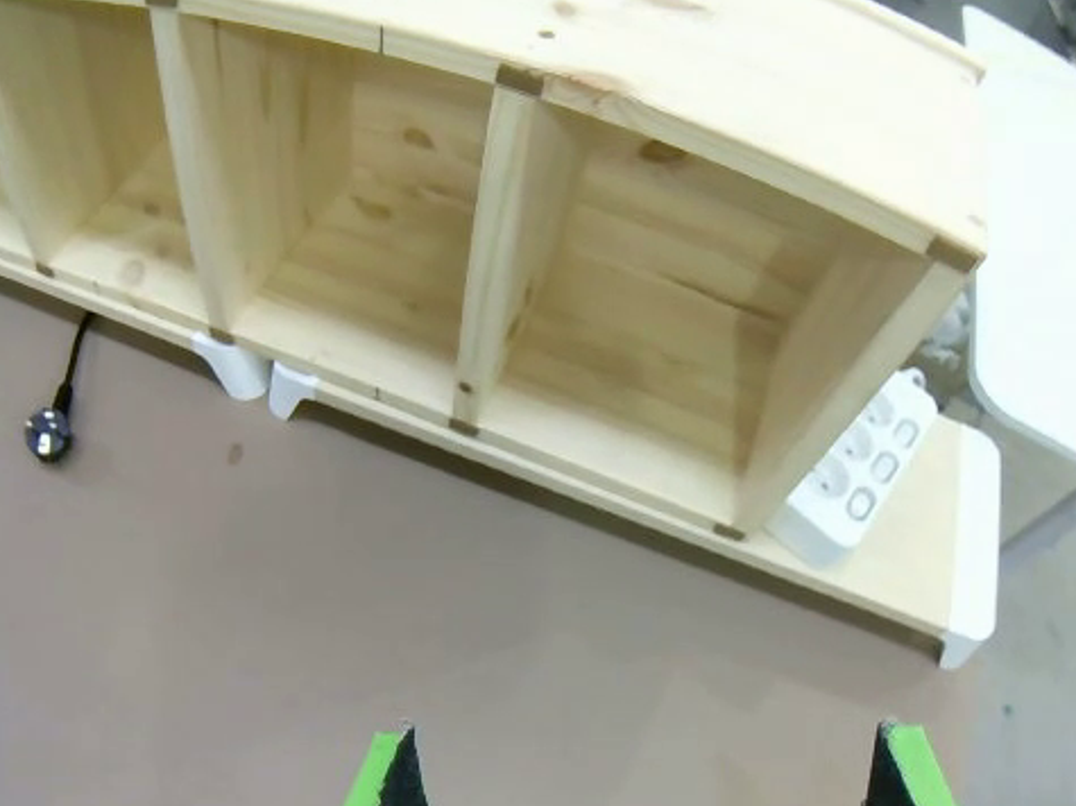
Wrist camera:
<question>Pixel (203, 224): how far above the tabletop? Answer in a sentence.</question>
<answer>Measured up from the tabletop, pixel (203, 224) is at 17.0 cm.</answer>
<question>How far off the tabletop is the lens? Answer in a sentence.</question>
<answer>The camera is 52.1 cm above the tabletop.</answer>
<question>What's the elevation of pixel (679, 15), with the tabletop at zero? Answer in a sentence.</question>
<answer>Measured up from the tabletop, pixel (679, 15) is at 33.9 cm.</answer>
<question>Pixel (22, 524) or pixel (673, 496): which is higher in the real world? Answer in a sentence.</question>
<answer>Of pixel (22, 524) and pixel (673, 496), pixel (673, 496) is higher.</answer>
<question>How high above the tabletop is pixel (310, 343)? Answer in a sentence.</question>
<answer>Relative to the tabletop, the height of pixel (310, 343) is 6.8 cm.</answer>
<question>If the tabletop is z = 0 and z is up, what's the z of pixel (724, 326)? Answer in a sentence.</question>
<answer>Relative to the tabletop, the height of pixel (724, 326) is 7.2 cm.</answer>
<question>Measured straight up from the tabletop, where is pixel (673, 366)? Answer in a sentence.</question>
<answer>Pixel (673, 366) is 6.9 cm above the tabletop.</answer>
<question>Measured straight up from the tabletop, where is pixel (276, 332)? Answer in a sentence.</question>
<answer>Measured up from the tabletop, pixel (276, 332) is at 6.8 cm.</answer>
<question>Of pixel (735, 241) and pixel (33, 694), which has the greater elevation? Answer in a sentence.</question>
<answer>The one that's higher is pixel (735, 241).</answer>
